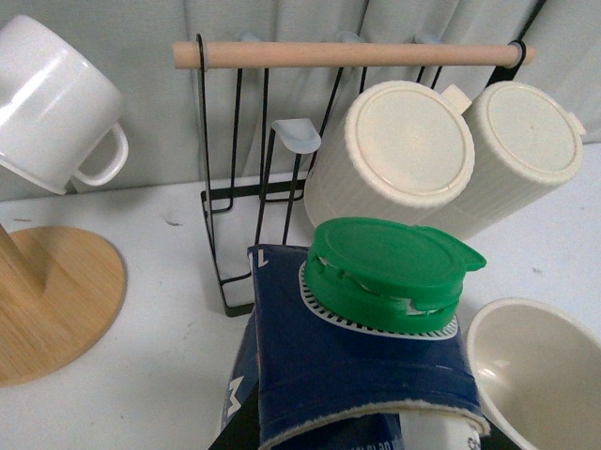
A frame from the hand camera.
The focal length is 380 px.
Prompt: When the cup is moved to the green cap at column 387, row 276, does it go right or left in the photo?
Response: Right.

Prompt: Which direction on screen, down or up, brings the green cap at column 387, row 276 to the cup?
Response: Up.

Prompt: To get to the green cap at column 387, row 276, which way along the depth axis does the cup move, closer to the camera or farther from it?
Response: Closer.

Prompt: Is the width of the green cap at column 387, row 276 under 40 mm?
Response: Yes.

